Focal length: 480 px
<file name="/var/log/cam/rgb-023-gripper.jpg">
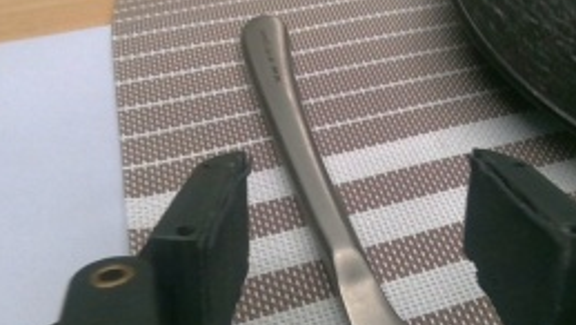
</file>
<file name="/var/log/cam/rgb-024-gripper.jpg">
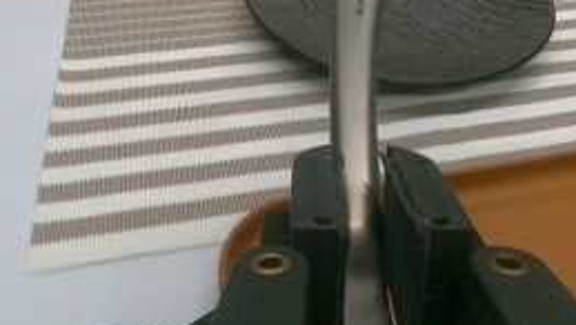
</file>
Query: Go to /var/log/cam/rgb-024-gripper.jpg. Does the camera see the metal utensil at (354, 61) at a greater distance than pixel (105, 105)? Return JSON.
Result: {"value": false}
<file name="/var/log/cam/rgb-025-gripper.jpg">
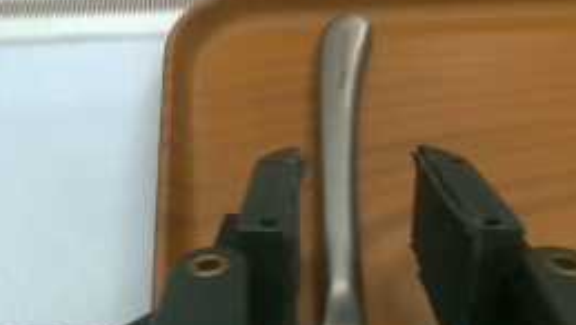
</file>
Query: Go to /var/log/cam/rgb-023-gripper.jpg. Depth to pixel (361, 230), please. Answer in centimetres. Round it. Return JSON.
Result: {"value_cm": 14}
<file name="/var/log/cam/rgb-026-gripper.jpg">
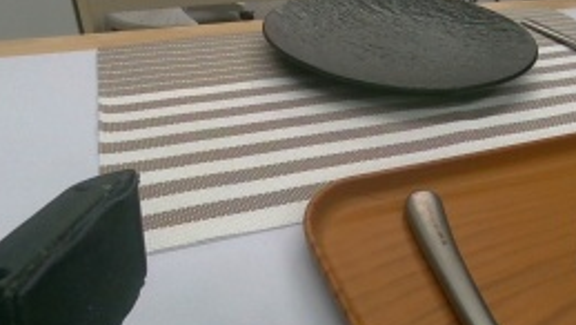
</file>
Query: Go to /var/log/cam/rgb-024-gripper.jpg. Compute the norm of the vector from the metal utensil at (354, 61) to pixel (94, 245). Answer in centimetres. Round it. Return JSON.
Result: {"value_cm": 15}
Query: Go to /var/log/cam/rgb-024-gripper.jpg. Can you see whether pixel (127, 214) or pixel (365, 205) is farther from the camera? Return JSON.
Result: {"value": "pixel (127, 214)"}
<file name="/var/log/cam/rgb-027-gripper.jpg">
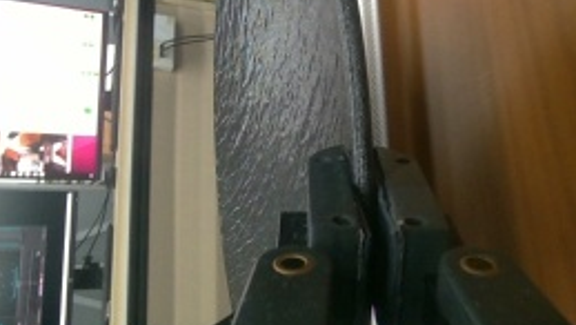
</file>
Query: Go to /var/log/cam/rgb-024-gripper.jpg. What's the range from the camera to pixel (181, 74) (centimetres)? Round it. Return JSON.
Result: {"value_cm": 30}
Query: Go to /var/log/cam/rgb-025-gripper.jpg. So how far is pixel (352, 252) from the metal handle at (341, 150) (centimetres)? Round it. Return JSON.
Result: {"value_cm": 3}
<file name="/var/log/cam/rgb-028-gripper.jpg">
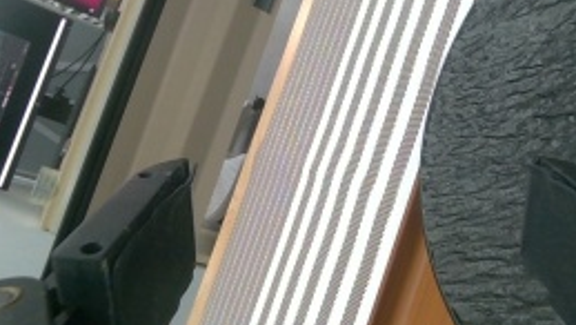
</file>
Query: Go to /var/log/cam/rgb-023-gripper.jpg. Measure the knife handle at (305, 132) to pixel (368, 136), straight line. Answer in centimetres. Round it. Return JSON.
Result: {"value_cm": 2}
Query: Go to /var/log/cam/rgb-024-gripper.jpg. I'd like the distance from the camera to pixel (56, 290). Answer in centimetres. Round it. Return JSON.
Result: {"value_cm": 20}
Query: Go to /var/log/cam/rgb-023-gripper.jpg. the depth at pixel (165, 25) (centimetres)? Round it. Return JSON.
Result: {"value_cm": 20}
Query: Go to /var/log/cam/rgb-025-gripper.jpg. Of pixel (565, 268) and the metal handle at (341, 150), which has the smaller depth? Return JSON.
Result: {"value": "pixel (565, 268)"}
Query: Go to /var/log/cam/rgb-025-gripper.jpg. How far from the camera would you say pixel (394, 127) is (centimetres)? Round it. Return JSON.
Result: {"value_cm": 15}
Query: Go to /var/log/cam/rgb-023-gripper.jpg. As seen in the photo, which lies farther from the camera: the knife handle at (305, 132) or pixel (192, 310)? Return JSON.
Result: {"value": "knife handle at (305, 132)"}
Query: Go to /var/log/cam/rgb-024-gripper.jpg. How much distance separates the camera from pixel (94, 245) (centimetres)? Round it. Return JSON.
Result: {"value_cm": 22}
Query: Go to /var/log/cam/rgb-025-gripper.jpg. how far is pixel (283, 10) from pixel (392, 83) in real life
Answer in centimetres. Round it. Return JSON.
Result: {"value_cm": 5}
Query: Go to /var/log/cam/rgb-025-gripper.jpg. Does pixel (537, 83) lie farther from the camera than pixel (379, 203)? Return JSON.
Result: {"value": true}
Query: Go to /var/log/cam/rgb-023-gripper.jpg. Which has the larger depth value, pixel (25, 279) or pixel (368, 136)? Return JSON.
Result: {"value": "pixel (368, 136)"}
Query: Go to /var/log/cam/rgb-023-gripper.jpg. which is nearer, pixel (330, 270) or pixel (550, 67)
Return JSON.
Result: {"value": "pixel (330, 270)"}
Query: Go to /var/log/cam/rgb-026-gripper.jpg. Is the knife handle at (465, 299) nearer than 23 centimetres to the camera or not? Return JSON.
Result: {"value": true}
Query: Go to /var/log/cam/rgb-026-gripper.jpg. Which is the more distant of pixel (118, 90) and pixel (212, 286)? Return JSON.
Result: {"value": "pixel (118, 90)"}
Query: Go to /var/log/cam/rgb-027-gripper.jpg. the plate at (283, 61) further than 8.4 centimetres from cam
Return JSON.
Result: {"value": true}
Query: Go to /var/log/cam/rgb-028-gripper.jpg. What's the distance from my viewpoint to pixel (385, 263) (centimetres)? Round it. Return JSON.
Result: {"value_cm": 24}
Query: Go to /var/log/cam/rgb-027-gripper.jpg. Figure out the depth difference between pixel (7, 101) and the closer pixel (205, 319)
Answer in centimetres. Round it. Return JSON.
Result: {"value_cm": 23}
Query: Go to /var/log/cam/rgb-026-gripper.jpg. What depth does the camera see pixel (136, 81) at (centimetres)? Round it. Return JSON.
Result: {"value_cm": 34}
